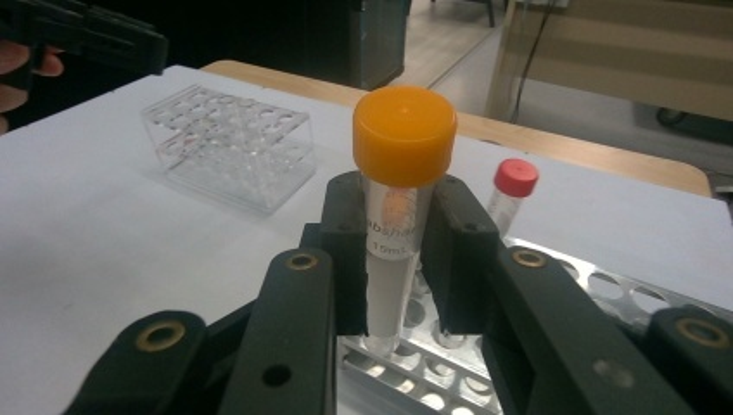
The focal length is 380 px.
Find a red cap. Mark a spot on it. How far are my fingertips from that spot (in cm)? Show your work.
Where the fingertips would meet: pixel (395, 229), depth ≈ 11.2 cm
Red cap: pixel (517, 175), depth ≈ 19.4 cm
Forward = object depth - fingertip depth = 19.4 - 11.2 = 8.2 cm
Right of the fingertips ≈ 6.9 cm
Down from the fingertips ≈ -2.3 cm
Distance = sqrt(forward^2 + right^2 + down^2) = sqrt(8.2^2 + 6.9^2 + (-2.3)^2) = 11.0 cm
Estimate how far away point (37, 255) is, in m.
0.329
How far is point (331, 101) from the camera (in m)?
0.600
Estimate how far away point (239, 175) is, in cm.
36.6
